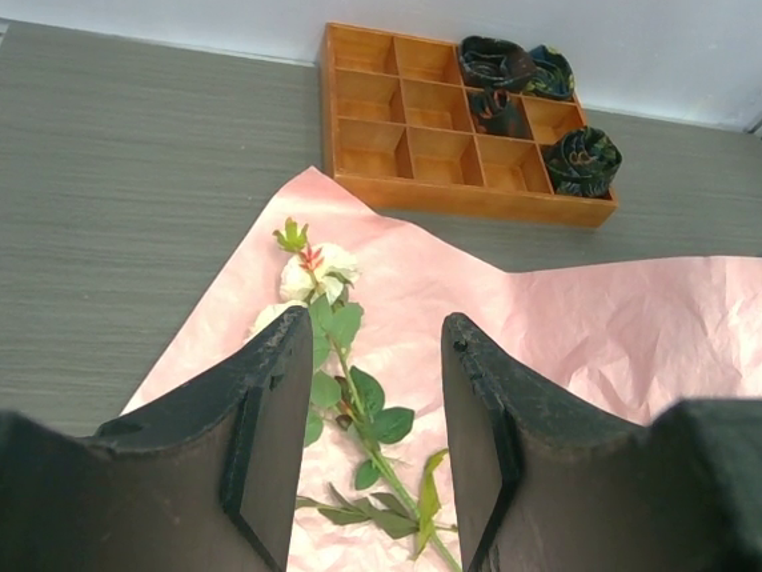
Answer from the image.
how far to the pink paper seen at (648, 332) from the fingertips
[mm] ~394 mm
